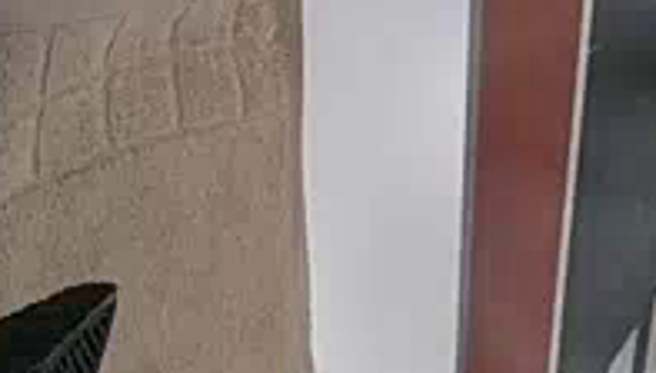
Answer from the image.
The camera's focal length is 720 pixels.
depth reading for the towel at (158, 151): 0.29 meters
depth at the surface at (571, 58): 2.88 meters
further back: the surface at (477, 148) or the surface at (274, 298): the surface at (477, 148)
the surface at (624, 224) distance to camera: 4.02 meters
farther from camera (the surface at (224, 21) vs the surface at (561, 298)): the surface at (561, 298)
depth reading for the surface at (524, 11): 2.45 meters
